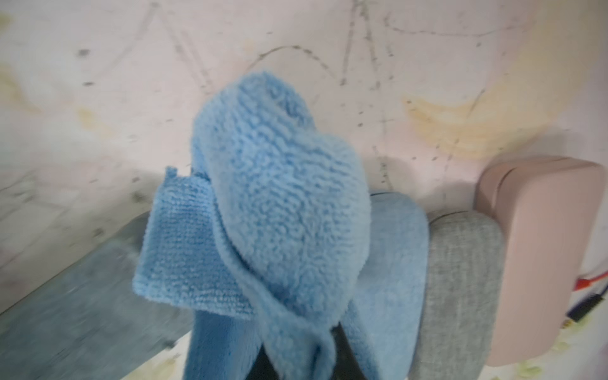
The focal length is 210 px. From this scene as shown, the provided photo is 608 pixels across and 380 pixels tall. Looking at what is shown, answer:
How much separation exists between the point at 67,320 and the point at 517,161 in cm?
30.7

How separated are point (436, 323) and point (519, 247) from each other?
3.02 inches

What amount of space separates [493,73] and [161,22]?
206 mm

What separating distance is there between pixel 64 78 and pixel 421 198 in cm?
23.0

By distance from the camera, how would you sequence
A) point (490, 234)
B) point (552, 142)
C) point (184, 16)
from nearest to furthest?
point (184, 16) < point (490, 234) < point (552, 142)

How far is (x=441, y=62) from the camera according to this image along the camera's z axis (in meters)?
0.137

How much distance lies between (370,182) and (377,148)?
0.022 metres

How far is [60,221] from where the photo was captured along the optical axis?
0.427ft

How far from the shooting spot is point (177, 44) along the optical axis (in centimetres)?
11.4

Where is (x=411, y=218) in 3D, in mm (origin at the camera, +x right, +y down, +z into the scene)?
(72, 19, 138)

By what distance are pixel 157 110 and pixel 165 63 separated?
0.080ft

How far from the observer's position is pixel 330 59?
0.127 metres

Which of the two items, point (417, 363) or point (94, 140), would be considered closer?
point (94, 140)

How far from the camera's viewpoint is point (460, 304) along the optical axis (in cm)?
14.9

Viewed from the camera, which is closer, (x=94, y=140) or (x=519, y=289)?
(x=94, y=140)

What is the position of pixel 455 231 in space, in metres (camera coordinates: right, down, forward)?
(0.102, 0.027, 0.140)

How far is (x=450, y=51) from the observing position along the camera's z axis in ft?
0.447

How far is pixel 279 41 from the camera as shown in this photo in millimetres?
121

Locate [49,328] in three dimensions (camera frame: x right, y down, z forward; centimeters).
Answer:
(-13.5, 7.1, 11.4)

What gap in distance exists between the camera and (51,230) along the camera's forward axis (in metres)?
0.131

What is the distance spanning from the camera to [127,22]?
4.29 inches

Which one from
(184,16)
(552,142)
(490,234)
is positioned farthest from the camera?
(552,142)

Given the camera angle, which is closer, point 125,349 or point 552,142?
point 125,349
